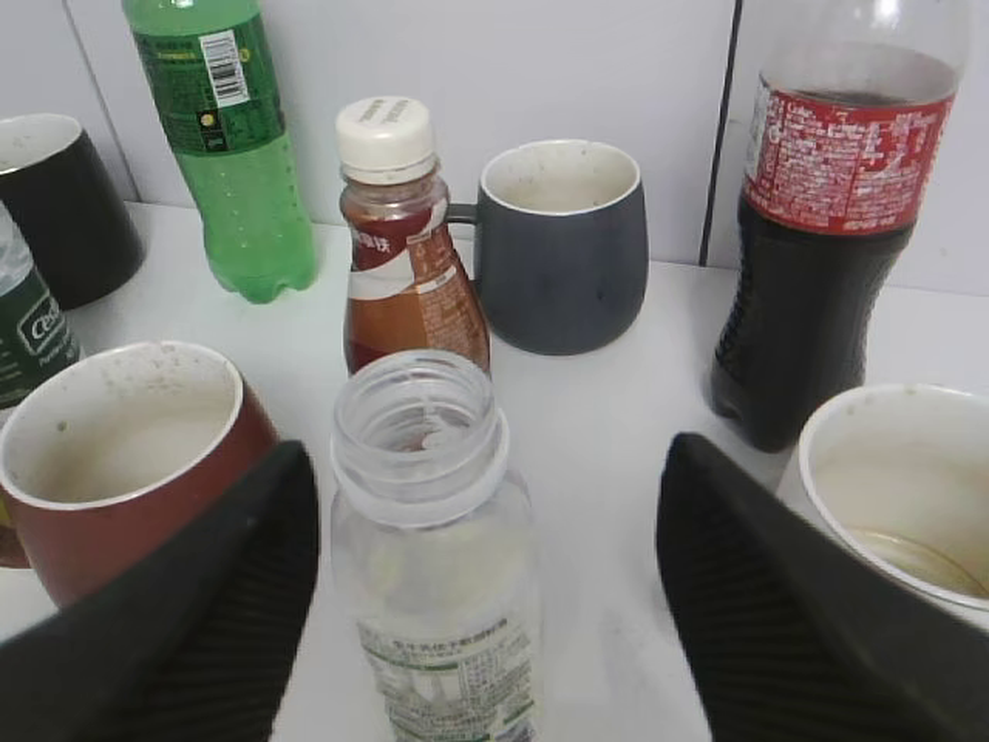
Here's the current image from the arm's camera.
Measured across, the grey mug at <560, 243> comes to 8.3 centimetres.
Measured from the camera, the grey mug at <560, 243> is 33.3 centimetres away.
